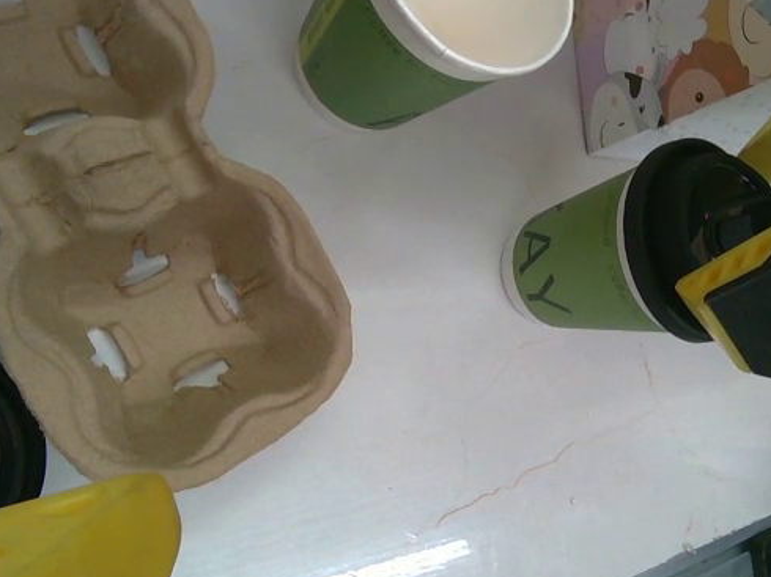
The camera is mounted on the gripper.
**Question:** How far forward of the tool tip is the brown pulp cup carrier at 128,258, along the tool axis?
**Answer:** About 13.7 cm.

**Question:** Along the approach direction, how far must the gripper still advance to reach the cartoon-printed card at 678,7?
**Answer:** About 29.3 cm.

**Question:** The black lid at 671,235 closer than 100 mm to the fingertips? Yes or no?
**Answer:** No.

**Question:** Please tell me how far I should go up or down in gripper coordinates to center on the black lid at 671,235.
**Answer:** 2.0 cm down.

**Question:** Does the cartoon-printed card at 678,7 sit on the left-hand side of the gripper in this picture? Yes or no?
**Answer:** No.

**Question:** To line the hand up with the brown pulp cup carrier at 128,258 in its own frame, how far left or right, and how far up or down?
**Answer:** 13.0 cm to the left and 2.2 cm down.

